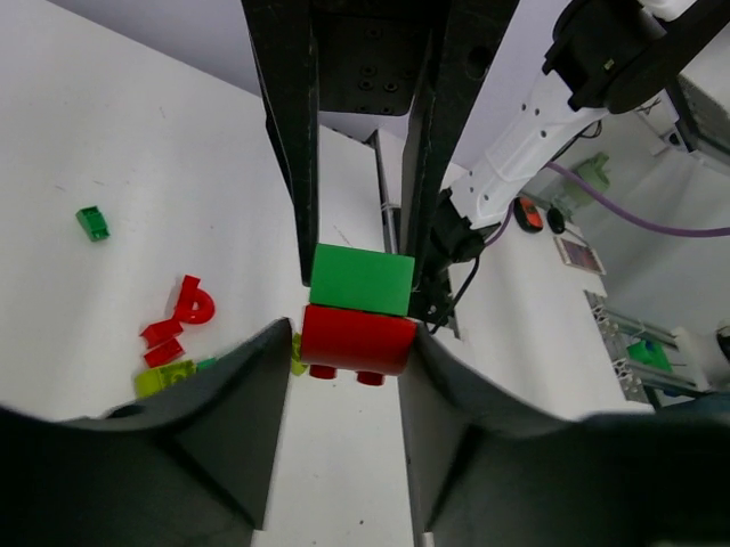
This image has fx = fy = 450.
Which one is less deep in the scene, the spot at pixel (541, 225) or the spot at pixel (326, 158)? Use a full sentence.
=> In this photo, of the spot at pixel (541, 225) and the spot at pixel (326, 158), the one closer to the camera is the spot at pixel (326, 158).
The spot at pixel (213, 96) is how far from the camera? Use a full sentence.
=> From the lens, the spot at pixel (213, 96) is about 63.8 cm away.
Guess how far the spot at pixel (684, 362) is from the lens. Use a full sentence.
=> From the lens, the spot at pixel (684, 362) is about 94.8 cm away.
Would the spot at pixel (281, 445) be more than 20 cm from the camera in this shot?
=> Yes.
